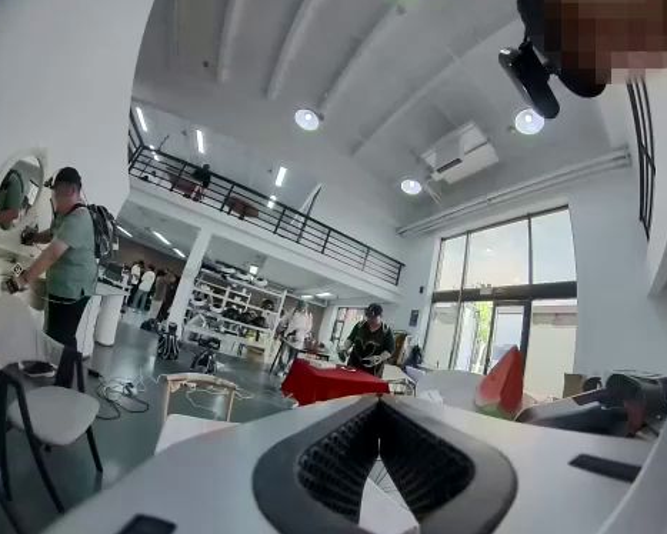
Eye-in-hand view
The distance between the lens and pixel (492, 222) is 4.33 m.
The distance of pixel (424, 354) from pixel (212, 361) is about 4.49 m.
In this photo, of pixel (527, 174) and pixel (424, 354), the more distant one is pixel (424, 354).
Looking at pixel (212, 361) and pixel (324, 152), the camera sits closer to pixel (212, 361).
Pixel (442, 301) and pixel (229, 203) are 5.68 m apart.
The distance between the camera and pixel (442, 301) comes out to 4.90 m.
